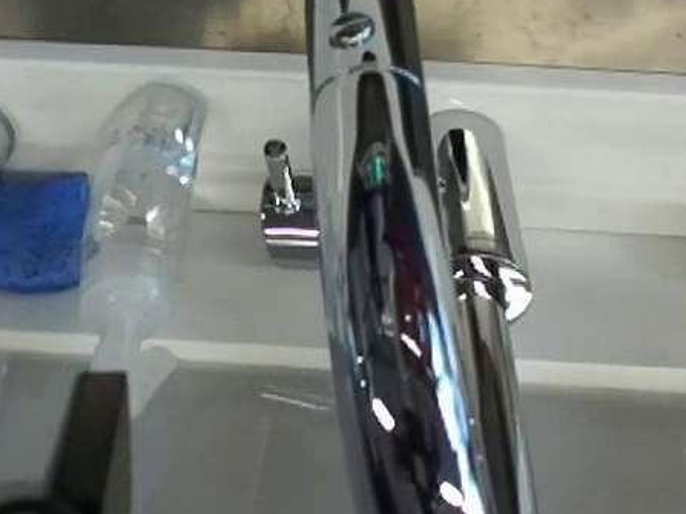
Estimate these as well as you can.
1. Nearer to camera: the surface at (456, 350), or the surface at (662, 326)?
A) the surface at (662, 326)
B) the surface at (456, 350)
B) the surface at (456, 350)
2. Guess how far the surface at (128, 209) is from the lens.
A) 52.5cm
B) 185.7cm
C) 349.3cm
D) 98.8cm
A) 52.5cm
3. Estimate the real-world distance between the surface at (122, 143) and the surface at (447, 181).
A) 35.4cm
B) 16.3cm
C) 166.9cm
D) 76.8cm
B) 16.3cm
4. Give the depth of the surface at (40, 272) relative to the camera.
A) 55.1cm
B) 19.6cm
C) 32.9cm
A) 55.1cm
5. Depth reading at the surface at (447, 181)?
A) 112.8cm
B) 225.1cm
C) 28.3cm
D) 56.5cm
D) 56.5cm
6. Estimate the real-world distance between the surface at (456, 350) and the surface at (341, 292).
A) 1.1cm
B) 1.7cm
C) 4.3cm
D) 2.7cm
D) 2.7cm
7. How far off is the surface at (341, 292) from whoever took this picture?
A) 50.0cm
B) 216.4cm
C) 24.1cm
D) 104.1cm
C) 24.1cm
8. Check whether the distance from the camera to the surface at (122, 143) is below 30cm.
A) Yes
B) No
B) No
